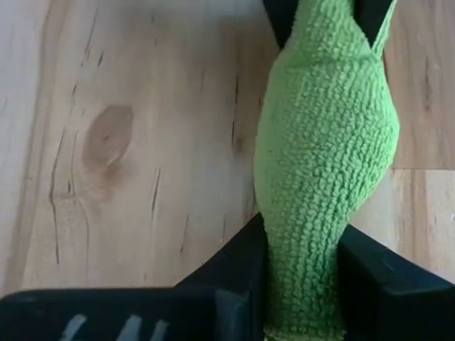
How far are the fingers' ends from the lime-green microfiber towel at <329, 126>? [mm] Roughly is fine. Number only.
39

